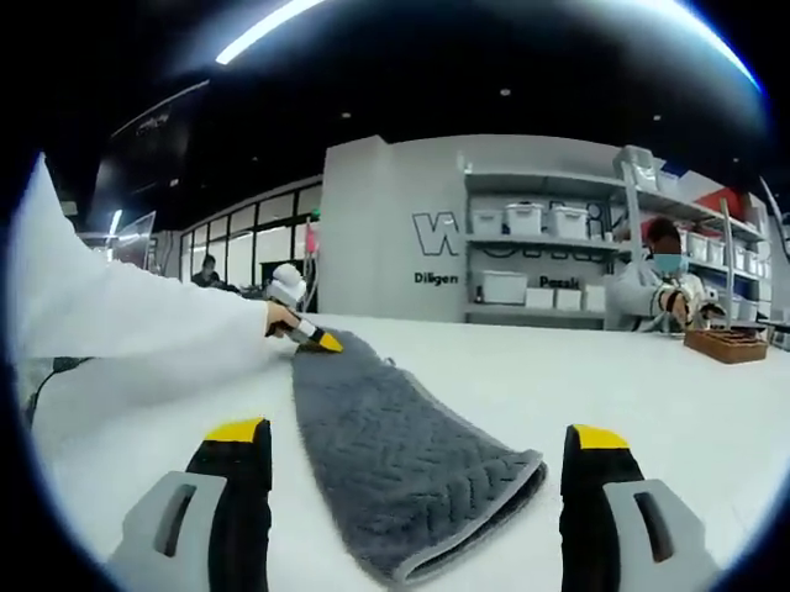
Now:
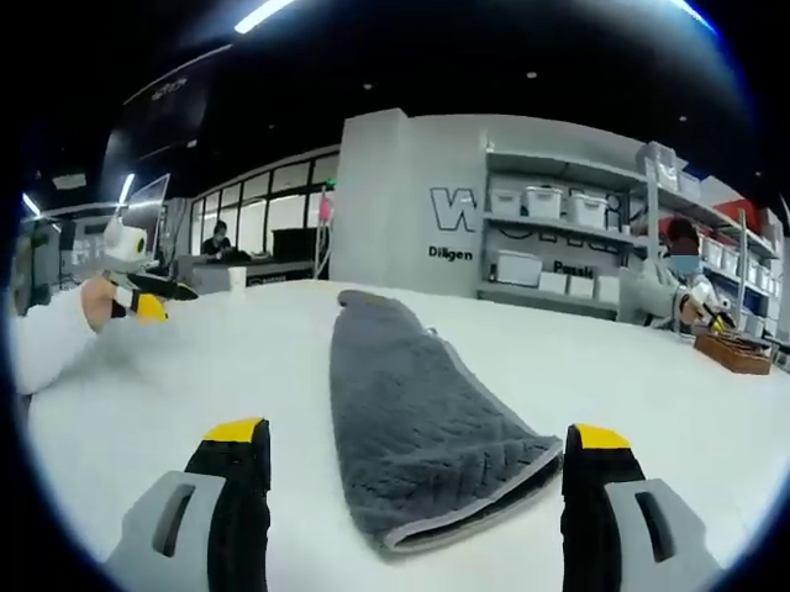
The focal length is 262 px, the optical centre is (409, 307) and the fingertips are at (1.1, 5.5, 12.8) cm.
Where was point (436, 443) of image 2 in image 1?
[418, 474]
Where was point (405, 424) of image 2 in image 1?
[384, 460]
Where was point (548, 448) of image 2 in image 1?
[528, 462]
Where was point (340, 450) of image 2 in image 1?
[326, 488]
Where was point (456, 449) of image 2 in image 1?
[438, 477]
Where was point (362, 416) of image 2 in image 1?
[339, 458]
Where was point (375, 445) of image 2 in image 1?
[361, 485]
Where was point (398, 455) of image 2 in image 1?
[385, 492]
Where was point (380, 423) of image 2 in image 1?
[359, 462]
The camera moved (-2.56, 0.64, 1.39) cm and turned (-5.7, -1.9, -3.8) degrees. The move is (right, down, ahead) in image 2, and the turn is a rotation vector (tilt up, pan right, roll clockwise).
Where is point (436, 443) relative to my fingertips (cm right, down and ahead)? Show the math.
Same point in image 1: (418, 474)
Lens distortion: too large to triangulate
Estimated depth ~ 18.5 cm
Right of the camera ~ 2.1 cm
Down from the camera ~ 10.7 cm
From the fingertips = (right, down, depth) - fingertips = (2.1, 10.7, 18.5) - (1.1, 5.5, 12.8) = (1.0, 5.2, 5.7) cm
Between the fingers? no
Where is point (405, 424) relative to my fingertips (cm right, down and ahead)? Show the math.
Same point in image 1: (384, 460)
Lens distortion: too large to triangulate
Estimated depth ~ 20.5 cm
Right of the camera ~ -0.4 cm
Down from the camera ~ 9.9 cm
From the fingertips = (right, down, depth) - fingertips = (-0.4, 9.9, 20.5) - (1.1, 5.5, 12.8) = (-1.5, 4.4, 7.7) cm
Between the fingers? no
